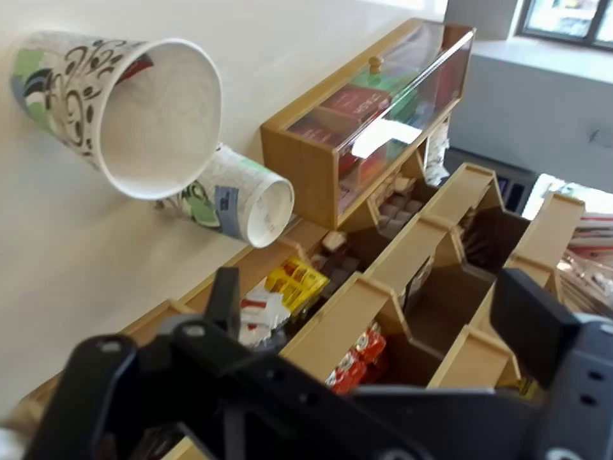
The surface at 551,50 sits 249.8 cm from the camera.
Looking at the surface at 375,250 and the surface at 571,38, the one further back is the surface at 571,38.
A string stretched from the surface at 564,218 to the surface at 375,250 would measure 25.6 cm.
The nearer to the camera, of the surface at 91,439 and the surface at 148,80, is the surface at 91,439.
